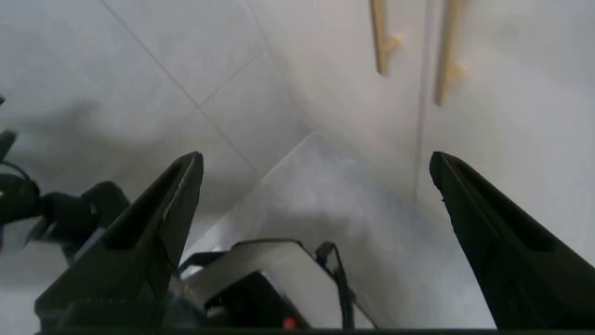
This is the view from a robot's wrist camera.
Operator: Please tell me whether point [218, 164] or point [134, 109] is farther from the camera. Answer in a sentence.
Robot: Measured from the camera, the farther of point [218, 164] and point [134, 109] is point [218, 164].
Operator: From where this photo was taken, how far away is point [149, 131]? No need to be exact. Answer in a sentence.
Robot: Along the camera's viewing axis, point [149, 131] is 700 millimeters out.
Operator: Is point [229, 144] in front of point [478, 306], as seen from the camera? True or false?
Robot: false
Operator: How far into the scene is point [198, 76], counting from the camera? No need to be exact. Answer in a sentence.
Robot: In camera coordinates, point [198, 76] has a depth of 683 millimeters.
Operator: How far into the scene is point [435, 287], counting from the camera? No need to be exact. Answer in a sentence.
Robot: Point [435, 287] has a depth from the camera of 746 millimeters.
Operator: How far is point [478, 306] from point [149, 131]? No need to be exact. Answer in a sentence.
Robot: Between point [478, 306] and point [149, 131], the distance is 869 millimeters.
